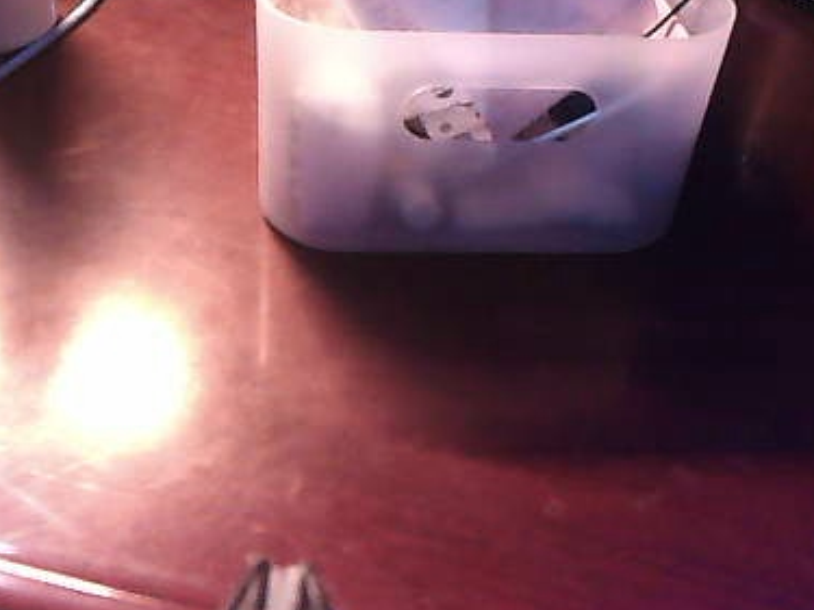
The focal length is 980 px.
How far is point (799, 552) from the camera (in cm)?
25.2
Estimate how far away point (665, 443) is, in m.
0.277
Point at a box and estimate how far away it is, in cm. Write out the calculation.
Location: (352, 181)
Endpoints: (258, 65), (691, 148)
Apparent span = √((691 − 258)² + (148 − 65)²) = 441 px
Actual span ≈ 14.2 cm
Distance = focal length × actual span ÷ apparent span = 980 × 14.2 ÷ 441 = 31.6 cm
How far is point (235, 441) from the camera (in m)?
0.269
